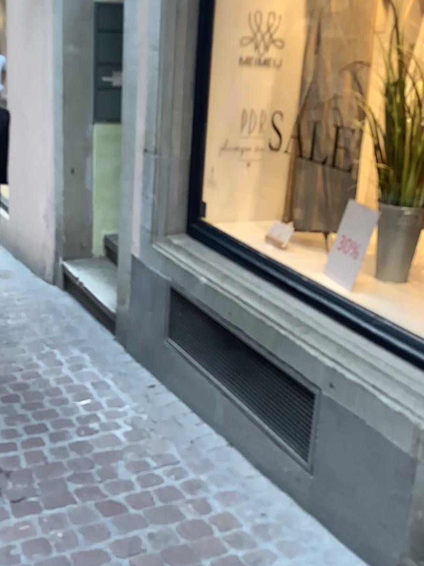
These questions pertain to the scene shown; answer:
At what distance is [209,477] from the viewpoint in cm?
267

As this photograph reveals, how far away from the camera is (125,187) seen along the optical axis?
3.66 m

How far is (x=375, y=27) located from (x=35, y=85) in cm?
266

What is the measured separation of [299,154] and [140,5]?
2.98 feet

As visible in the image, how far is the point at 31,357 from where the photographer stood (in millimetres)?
3673

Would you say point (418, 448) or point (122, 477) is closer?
point (418, 448)

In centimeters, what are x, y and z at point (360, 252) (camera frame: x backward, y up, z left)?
(-310, 12, -61)

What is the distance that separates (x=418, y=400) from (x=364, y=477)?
318mm

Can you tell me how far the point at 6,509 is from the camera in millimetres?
2433

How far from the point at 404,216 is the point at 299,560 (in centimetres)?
126

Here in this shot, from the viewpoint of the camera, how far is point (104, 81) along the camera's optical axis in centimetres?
455

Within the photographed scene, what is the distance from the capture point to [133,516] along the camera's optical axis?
2.42 metres

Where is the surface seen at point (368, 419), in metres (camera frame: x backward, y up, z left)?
(-2.15, -0.38, -0.44)

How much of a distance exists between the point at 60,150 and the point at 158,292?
1618mm

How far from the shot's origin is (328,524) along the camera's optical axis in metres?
2.36

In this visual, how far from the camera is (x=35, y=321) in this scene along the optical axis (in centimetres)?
416

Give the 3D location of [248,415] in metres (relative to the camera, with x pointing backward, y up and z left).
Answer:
(-2.78, -0.48, -0.13)

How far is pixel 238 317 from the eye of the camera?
110 inches

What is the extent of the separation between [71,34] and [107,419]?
8.00ft
